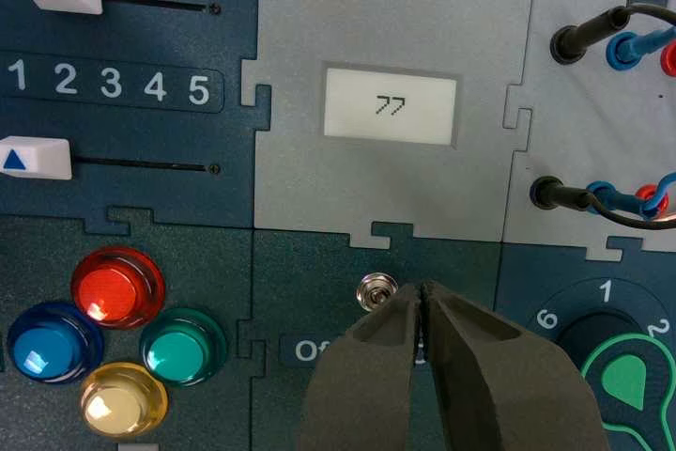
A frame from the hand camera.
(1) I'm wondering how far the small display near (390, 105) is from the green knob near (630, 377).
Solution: 141 mm
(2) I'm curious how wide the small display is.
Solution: 24 mm
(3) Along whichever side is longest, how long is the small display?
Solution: 48 mm
